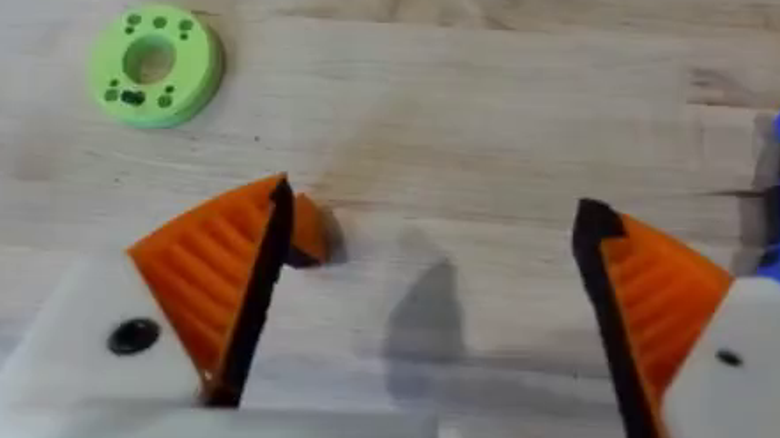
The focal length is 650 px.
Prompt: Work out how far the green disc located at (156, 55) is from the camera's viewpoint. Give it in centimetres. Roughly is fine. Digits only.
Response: 46

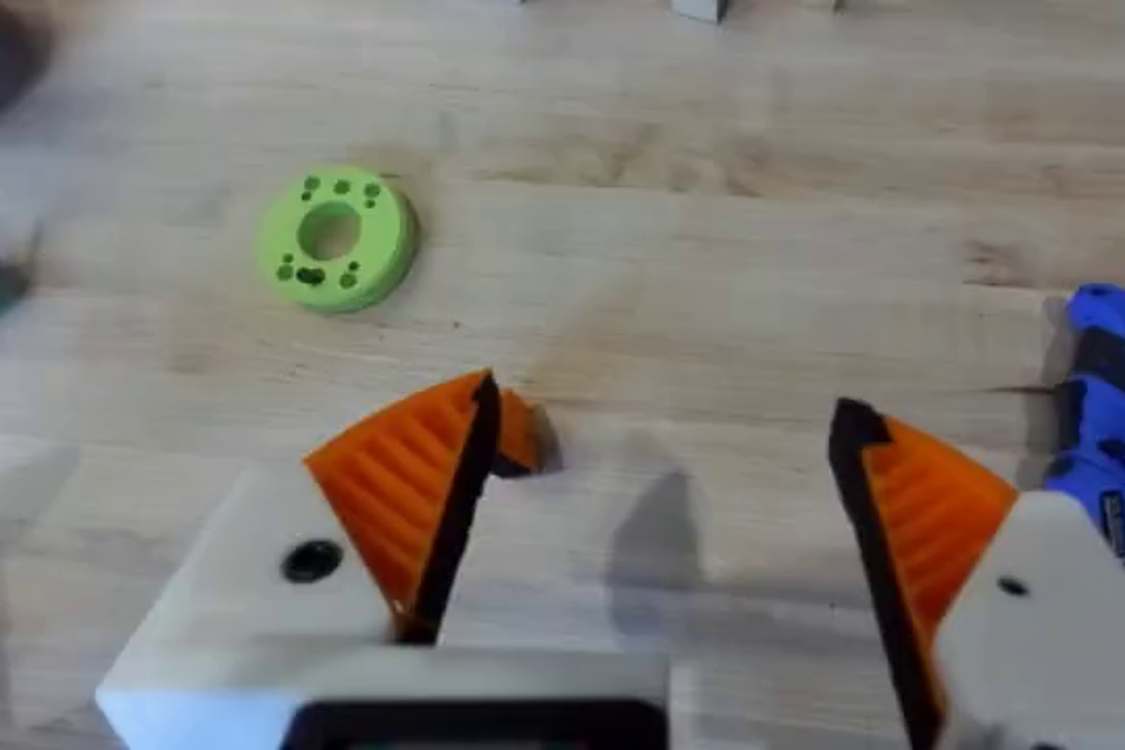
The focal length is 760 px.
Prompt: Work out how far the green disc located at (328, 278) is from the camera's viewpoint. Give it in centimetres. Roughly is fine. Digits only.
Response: 43

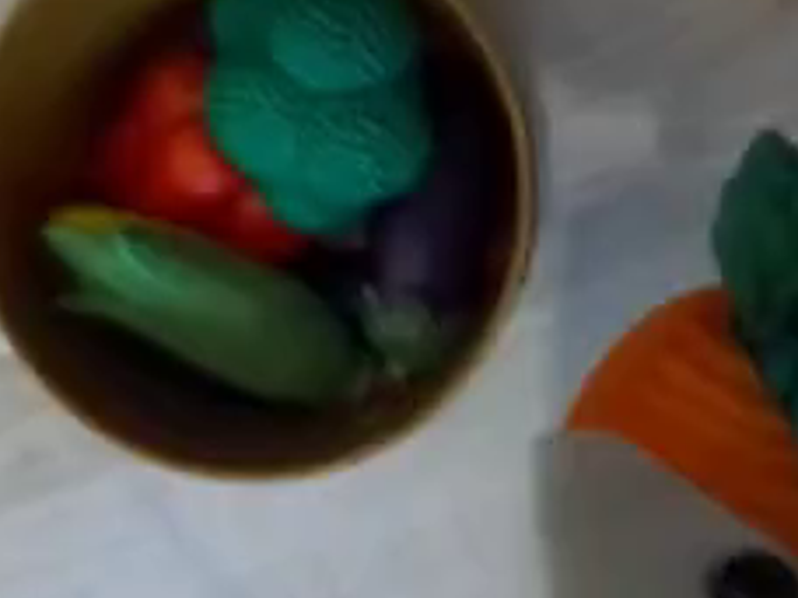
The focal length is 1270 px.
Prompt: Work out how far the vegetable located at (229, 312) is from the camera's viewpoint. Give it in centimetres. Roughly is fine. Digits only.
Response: 33

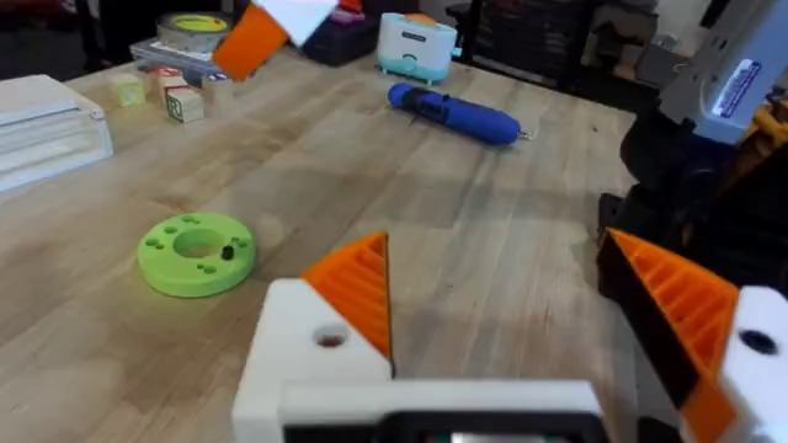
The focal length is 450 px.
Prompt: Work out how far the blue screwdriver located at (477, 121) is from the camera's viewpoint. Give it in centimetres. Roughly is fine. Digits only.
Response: 64

